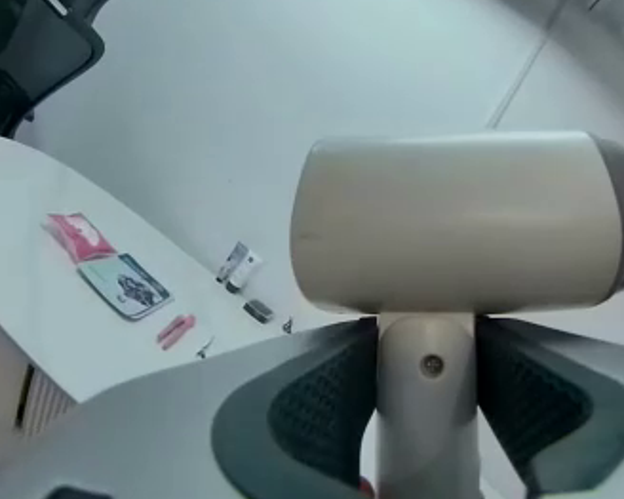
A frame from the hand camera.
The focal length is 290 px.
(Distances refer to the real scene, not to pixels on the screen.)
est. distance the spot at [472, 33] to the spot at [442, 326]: 1125 mm
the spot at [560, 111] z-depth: 657 mm
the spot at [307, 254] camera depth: 88 mm
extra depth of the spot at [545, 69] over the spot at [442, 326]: 581 mm
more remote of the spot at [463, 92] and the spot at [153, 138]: the spot at [153, 138]
